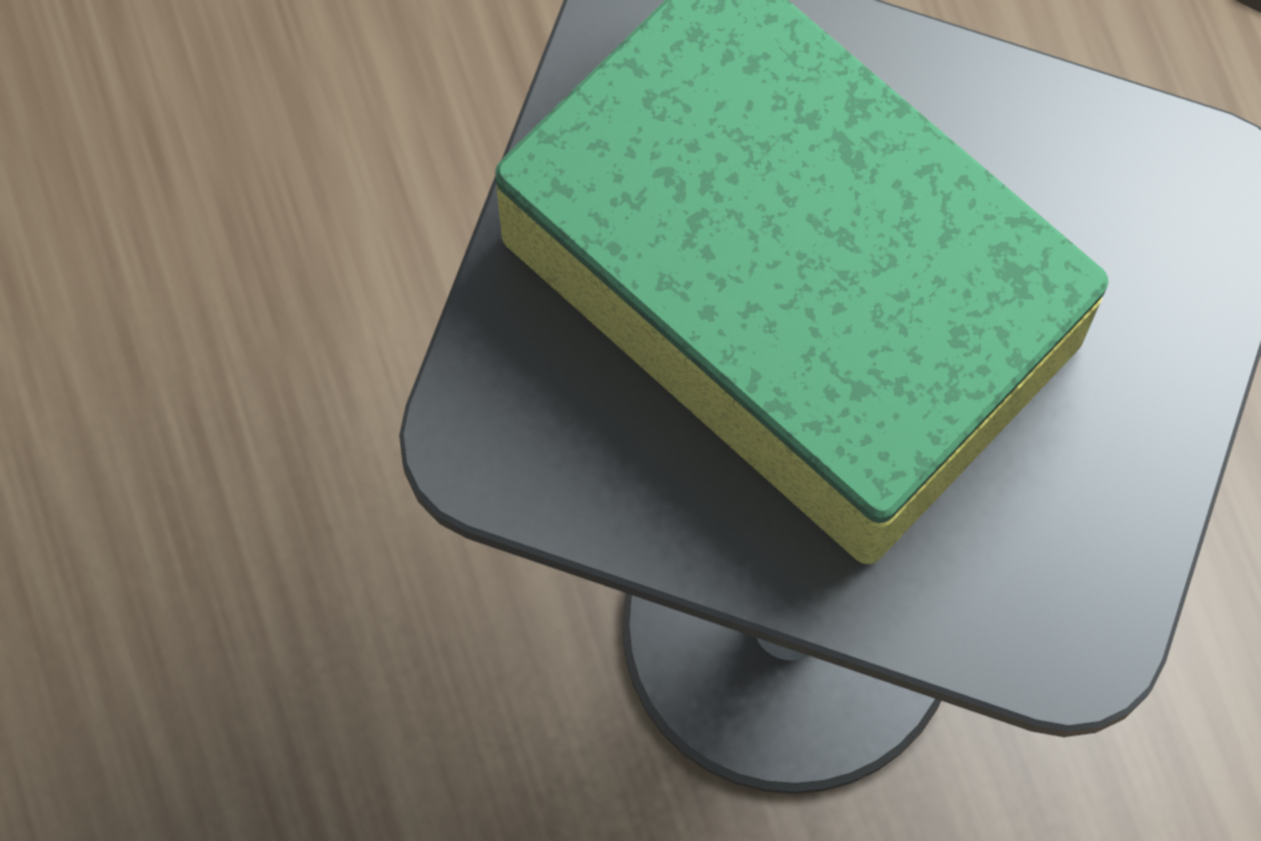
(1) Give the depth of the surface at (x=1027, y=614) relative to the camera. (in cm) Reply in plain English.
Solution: From where the picture was taken, the surface at (x=1027, y=614) is about 59.7 cm away.
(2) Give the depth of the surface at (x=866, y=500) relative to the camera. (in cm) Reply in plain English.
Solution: From where the picture was taken, the surface at (x=866, y=500) is about 56.6 cm away.
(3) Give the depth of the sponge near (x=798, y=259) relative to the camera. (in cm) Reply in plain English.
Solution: From where the picture was taken, the sponge near (x=798, y=259) is about 57.9 cm away.
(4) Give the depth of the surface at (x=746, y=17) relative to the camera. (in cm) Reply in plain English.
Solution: From where the picture was taken, the surface at (x=746, y=17) is about 59.4 cm away.
